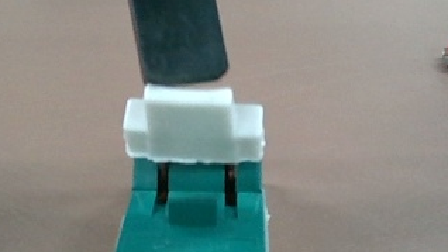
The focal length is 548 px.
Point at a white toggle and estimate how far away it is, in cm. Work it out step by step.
Pixel: (193, 128)
Opposite edges: (124, 121), (263, 128)
Size in the image = sqrt((263 - 124)**2 + (128 - 121)**2) = 139 px
Real size ~ 4.1 cm
Depth = focal length * real size / size in the image = 548 * 4.1 / 139 = 16.2 cm
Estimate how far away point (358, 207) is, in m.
0.223
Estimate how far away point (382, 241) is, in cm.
20.5
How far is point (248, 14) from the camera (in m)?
0.452
